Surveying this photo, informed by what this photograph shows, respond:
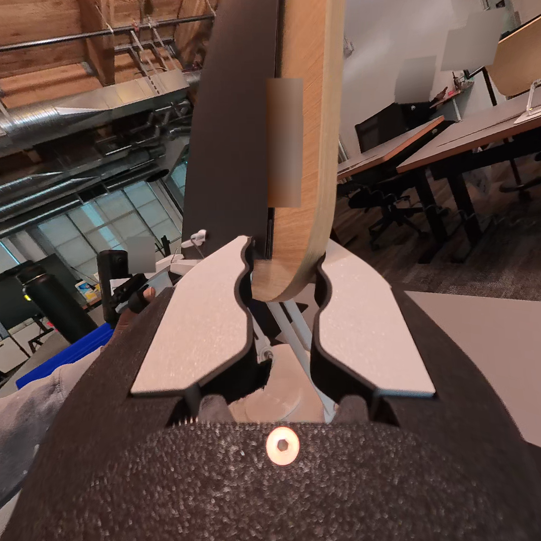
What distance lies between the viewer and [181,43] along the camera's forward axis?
3900 millimetres

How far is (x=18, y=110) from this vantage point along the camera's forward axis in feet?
9.47

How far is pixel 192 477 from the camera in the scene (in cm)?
4.8

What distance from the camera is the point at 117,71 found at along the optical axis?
3796 millimetres

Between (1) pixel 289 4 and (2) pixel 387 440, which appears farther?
(1) pixel 289 4

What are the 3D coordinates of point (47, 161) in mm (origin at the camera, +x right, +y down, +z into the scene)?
(-3924, -1945, 4881)

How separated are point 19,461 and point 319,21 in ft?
1.73

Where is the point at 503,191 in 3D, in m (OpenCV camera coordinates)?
(1.812, -0.614, 1.969)

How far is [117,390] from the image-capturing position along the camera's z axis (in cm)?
6.6

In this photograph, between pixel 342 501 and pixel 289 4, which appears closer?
pixel 342 501

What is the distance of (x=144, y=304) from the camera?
0.39 m

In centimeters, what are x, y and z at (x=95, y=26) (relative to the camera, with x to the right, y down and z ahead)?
(-184.7, -259.9, 283.3)

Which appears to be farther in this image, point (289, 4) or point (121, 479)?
point (289, 4)

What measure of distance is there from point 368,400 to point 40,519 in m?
0.06

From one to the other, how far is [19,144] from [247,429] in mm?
4323

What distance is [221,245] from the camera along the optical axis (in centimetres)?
19.6

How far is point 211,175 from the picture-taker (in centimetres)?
22.7

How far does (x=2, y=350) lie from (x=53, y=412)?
5502 mm

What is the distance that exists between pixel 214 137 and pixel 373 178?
1.60 metres

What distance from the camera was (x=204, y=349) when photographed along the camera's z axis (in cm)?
7.4
